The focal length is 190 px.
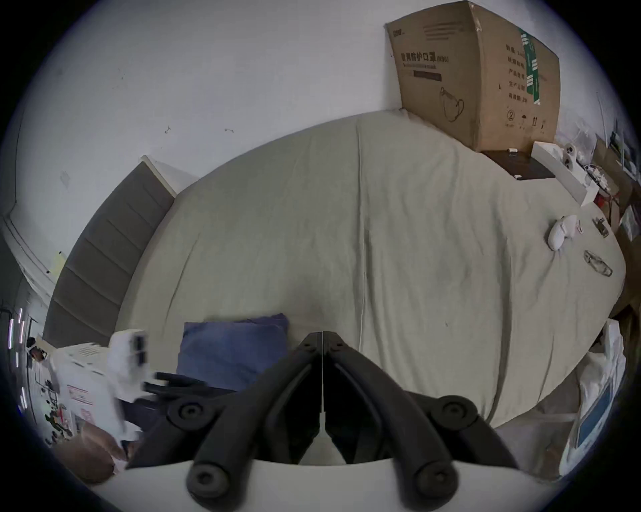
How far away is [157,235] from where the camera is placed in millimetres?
726

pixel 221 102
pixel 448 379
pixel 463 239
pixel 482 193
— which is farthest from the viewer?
pixel 221 102

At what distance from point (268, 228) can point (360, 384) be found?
15.96 inches

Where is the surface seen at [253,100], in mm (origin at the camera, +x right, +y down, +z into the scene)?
(-331, -775, 691)

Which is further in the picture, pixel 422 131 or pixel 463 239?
pixel 422 131

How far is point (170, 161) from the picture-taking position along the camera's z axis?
83.8 cm

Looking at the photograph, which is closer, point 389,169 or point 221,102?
point 389,169

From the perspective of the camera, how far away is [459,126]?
16.34 inches

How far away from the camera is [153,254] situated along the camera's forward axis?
2.015 ft

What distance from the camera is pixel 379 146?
1.664ft

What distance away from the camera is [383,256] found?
29.4 cm

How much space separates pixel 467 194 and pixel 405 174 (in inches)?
6.14

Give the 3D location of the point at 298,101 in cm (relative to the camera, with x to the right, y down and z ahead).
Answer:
(-10.6, -77.0, 73.1)

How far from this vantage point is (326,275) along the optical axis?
30.7 cm

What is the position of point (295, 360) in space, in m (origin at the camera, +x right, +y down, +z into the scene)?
(-0.011, 0.044, 0.073)

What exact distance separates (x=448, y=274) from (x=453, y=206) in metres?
0.157

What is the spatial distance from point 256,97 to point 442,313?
1.091m

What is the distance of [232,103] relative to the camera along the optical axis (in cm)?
68.3

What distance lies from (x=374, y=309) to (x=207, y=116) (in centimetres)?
114.7

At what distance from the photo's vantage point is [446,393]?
0.516 feet

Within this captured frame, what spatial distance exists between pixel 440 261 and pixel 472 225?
111mm

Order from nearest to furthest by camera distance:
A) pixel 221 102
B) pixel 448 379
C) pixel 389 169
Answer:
pixel 448 379, pixel 389 169, pixel 221 102

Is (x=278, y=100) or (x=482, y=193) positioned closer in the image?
(x=482, y=193)
